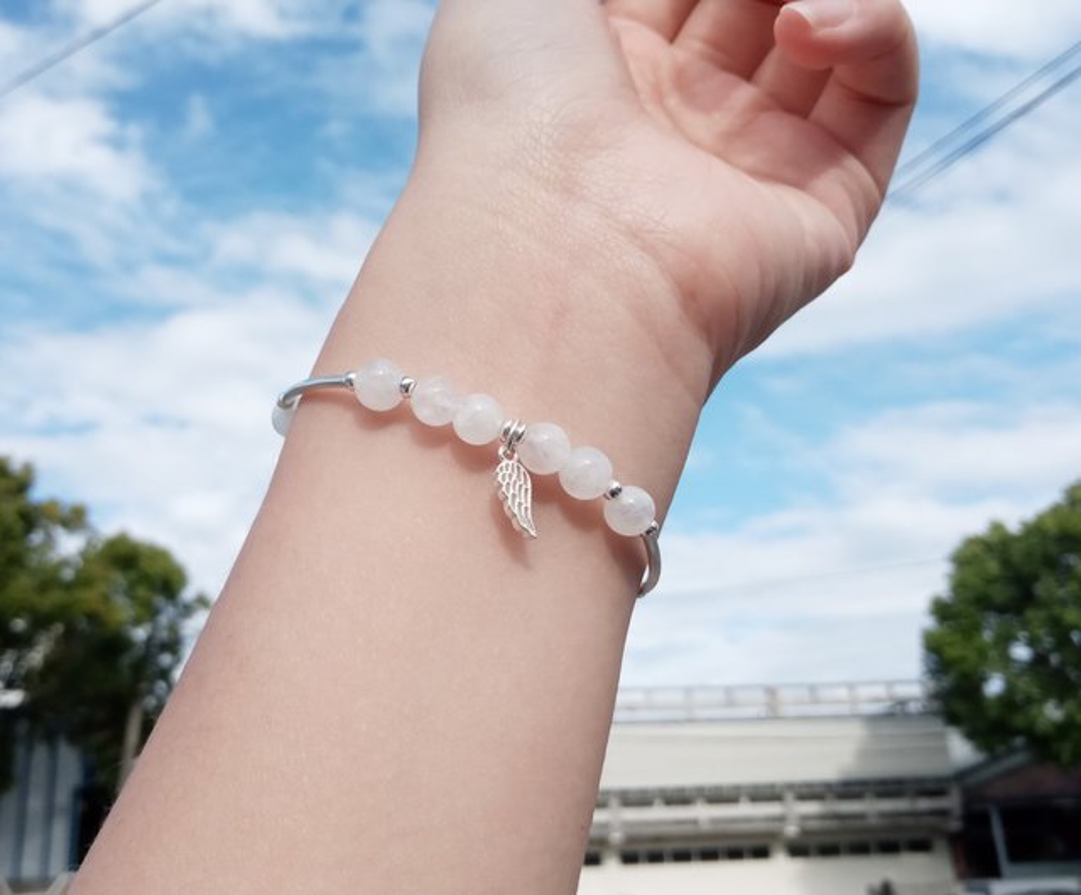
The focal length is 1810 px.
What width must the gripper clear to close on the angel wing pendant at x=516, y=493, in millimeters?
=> 5 millimeters
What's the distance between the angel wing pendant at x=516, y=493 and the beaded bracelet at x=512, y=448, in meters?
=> 0.007 meters
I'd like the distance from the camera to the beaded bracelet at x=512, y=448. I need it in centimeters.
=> 26.7 centimeters
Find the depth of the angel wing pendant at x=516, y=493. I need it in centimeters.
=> 26.5 centimeters
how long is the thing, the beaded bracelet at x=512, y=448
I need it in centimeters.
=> 5.7 centimeters
